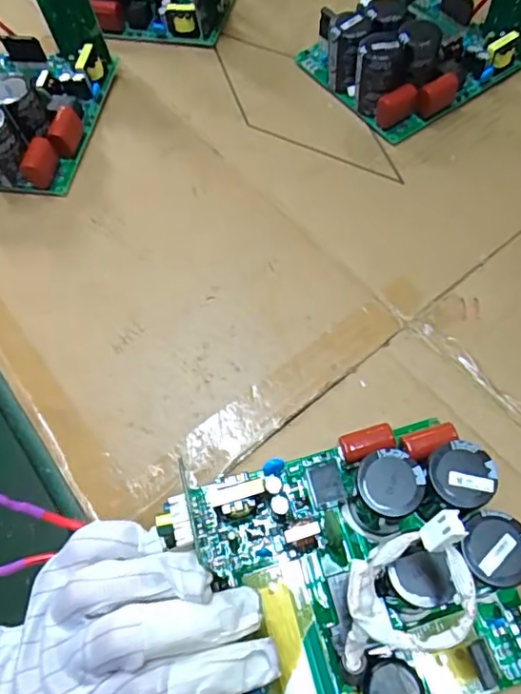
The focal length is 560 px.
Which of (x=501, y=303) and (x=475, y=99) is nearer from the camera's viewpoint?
(x=501, y=303)

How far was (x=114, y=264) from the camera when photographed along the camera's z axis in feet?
1.192

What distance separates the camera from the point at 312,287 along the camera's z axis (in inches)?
13.59

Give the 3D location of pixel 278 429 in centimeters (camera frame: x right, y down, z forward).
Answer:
(1.0, 4.5, 30.7)

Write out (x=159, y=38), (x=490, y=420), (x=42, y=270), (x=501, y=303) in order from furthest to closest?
1. (x=159, y=38)
2. (x=42, y=270)
3. (x=501, y=303)
4. (x=490, y=420)

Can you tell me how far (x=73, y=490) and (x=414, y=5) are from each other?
452 millimetres

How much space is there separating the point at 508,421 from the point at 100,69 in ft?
1.258

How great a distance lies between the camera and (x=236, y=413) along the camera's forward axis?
0.310m

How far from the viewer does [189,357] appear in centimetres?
32.7

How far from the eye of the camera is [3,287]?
36.7cm

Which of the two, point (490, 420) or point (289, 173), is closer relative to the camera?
point (490, 420)

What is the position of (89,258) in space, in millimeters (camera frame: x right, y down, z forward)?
(-112, -58, 369)

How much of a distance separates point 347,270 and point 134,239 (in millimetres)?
141

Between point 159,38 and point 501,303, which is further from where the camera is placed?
point 159,38

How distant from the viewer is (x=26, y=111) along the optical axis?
0.372 meters

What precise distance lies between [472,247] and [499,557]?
7.85 inches

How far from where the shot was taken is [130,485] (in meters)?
0.298

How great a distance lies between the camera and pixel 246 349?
328 mm

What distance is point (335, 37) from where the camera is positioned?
38.5 cm

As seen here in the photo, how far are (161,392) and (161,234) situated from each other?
0.113 meters

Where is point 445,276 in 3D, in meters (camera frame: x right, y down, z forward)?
(0.114, -0.044, 0.342)

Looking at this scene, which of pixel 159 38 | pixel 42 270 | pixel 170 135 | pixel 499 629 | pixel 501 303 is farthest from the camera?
pixel 159 38

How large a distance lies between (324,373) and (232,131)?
207mm
